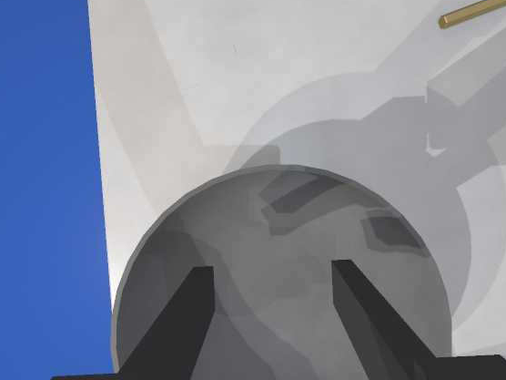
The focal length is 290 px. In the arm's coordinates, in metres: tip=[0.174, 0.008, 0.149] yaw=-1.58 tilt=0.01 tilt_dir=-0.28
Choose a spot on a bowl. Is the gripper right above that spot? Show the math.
Bowl: at (279, 273)
Where the gripper would land: (271, 254)
Gap right in the image ≈ 0.005 m
Gap up in the image ≈ -0.014 m
Image right, in the arm's axes = (cos(yaw), sin(yaw)) = (cos(-1.58), sin(-1.58)) = (-0.009, -1.000)
Image up, in the arm's axes = (-sin(yaw), cos(yaw)) = (1.000, -0.009)
Move = gap right × image right + gap up × image up = 0.005 × (-0.009, -1.000) + (-0.014) × (1.000, -0.009) = (-0.014, -0.005) m
Target = tip + move = (0.174, 0.008) + (-0.014, -0.005) = (0.160, 0.003) m
Length of the move = √((-0.014)² + (-0.005)²) = 0.015 m
Lined up (within 0.02 m)? 0.015 < 0.02, so yes
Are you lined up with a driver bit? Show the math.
Driver bit: at (482, 6)
Where the gripper would land: (271, 254)
Gap right in the image ≈ 0.160 m
Gap up in the image ≈ 0.170 m
Image right, in the arm's axes = (cos(yaw), sin(yaw)) = (cos(-1.58), sin(-1.58)) = (-0.009, -1.000)
Image up, in the arm's axes = (-sin(yaw), cos(yaw)) = (1.000, -0.009)
Move = gap right × image right + gap up × image up = 0.160 × (-0.009, -1.000) + 0.170 × (1.000, -0.009) = (0.169, -0.162) m
Target = tip + move = (0.174, 0.008) + (0.169, -0.162) = (0.343, -0.154) m
Length of the move = √(0.169² + (-0.162)²) = 0.234 m
Lined up (within 0.02 m)? 0.234 ≥ 0.02, so no
